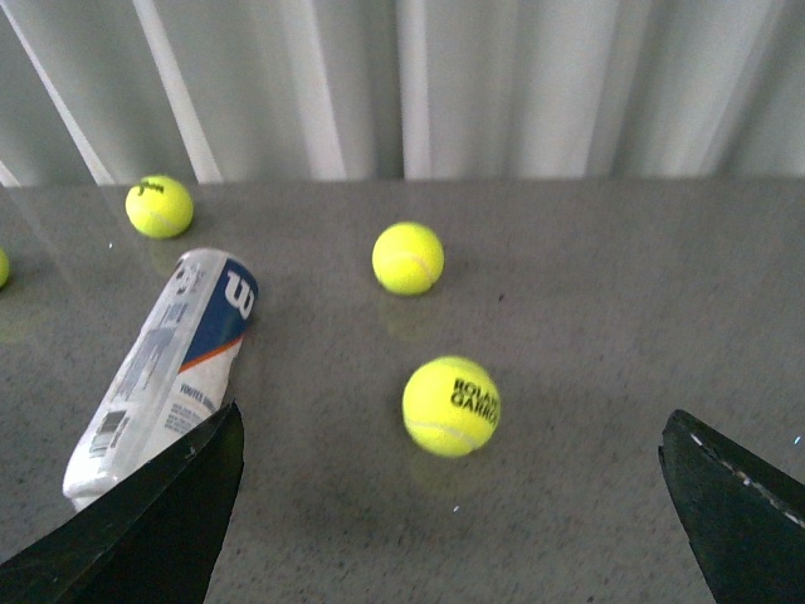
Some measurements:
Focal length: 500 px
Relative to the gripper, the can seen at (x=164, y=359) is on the left.
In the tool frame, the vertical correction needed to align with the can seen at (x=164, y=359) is 14 centimetres down.
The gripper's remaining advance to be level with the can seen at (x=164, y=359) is 21 centimetres.
